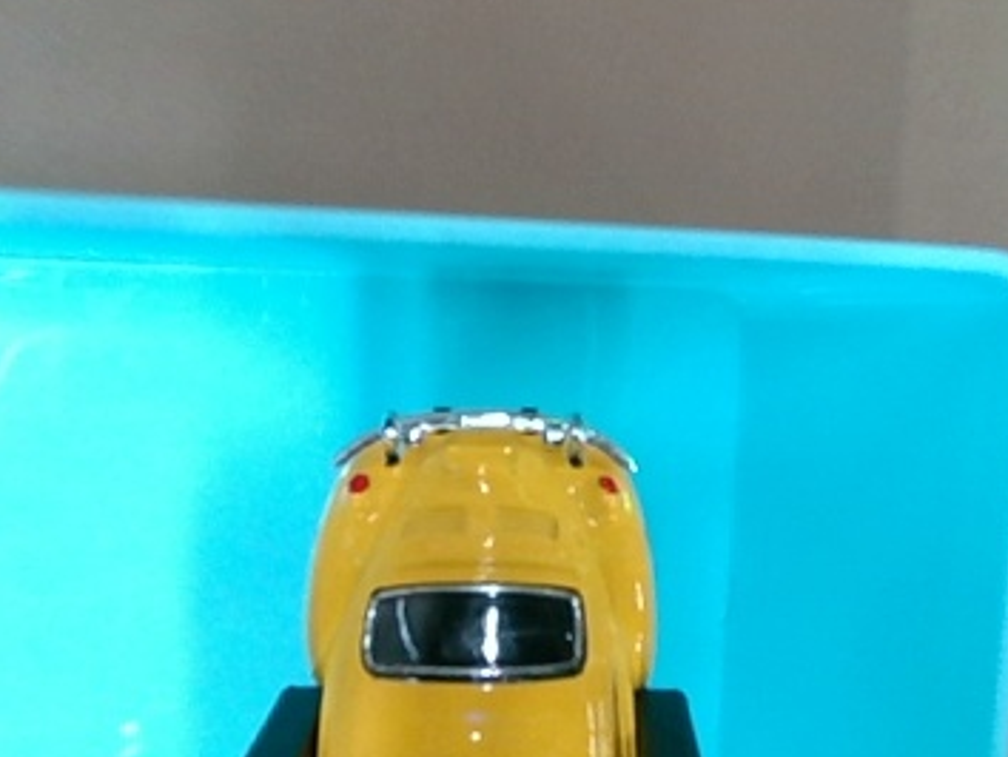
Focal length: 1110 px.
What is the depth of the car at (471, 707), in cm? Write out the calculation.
Actual span ≈ 3.8 cm
Opposite edges: (323, 707), (636, 707)
Apparent span = 636 − 323 = 313 px
Distance = focal length × actual span / apparent span = 1110 × 3.8 / 313 = 13.5 cm
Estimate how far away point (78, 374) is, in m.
0.241
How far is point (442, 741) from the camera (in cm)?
12.3
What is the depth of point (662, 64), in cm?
28.1
